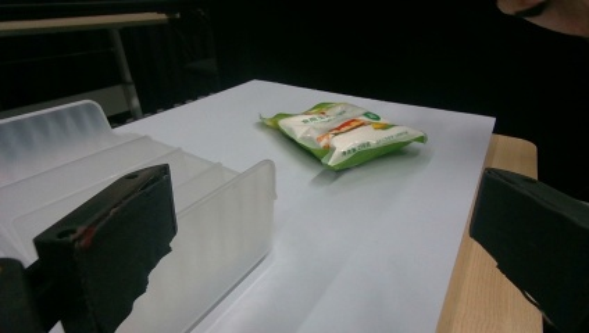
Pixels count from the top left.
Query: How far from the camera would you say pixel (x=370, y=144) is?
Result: Roughly 33.5 cm.
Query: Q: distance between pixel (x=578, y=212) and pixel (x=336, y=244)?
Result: Roughly 19.4 cm.
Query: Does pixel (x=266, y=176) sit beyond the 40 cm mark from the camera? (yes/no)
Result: No.
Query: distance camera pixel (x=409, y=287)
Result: Roughly 21.0 cm.
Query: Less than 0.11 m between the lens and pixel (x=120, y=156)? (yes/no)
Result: No.
